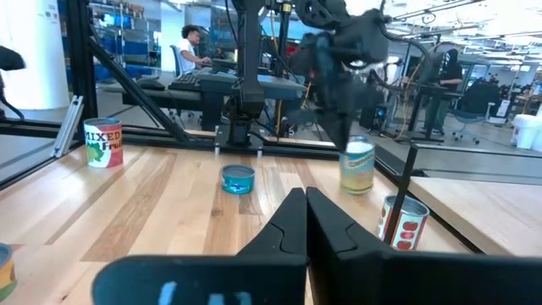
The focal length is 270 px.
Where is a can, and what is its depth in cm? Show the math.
Position in the image: (358, 156)
Edge pixels: (356, 136), (356, 193)
Size in pixels = 193 - 136 = 57 px
Physical size ≈ 11.8 cm
Distance = focal length · physical size / size in pixels = 270 · 11.8 / 57 = 55.9 cm
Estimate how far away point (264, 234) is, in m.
0.067
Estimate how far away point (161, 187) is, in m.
0.500
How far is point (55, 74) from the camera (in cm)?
324.3
